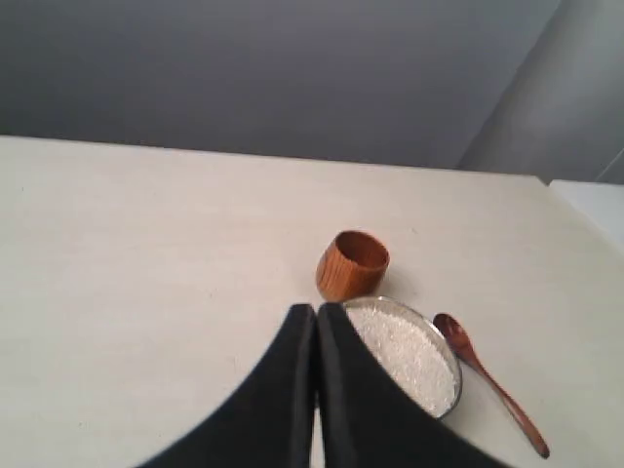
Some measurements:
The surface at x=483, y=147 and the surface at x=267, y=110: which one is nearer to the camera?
The surface at x=267, y=110

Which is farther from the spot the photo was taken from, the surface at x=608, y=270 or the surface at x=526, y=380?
The surface at x=608, y=270

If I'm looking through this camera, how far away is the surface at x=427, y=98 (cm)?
115.8 centimetres

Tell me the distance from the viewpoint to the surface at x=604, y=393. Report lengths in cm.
60.8 centimetres

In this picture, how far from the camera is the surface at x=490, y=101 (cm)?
122.9 centimetres

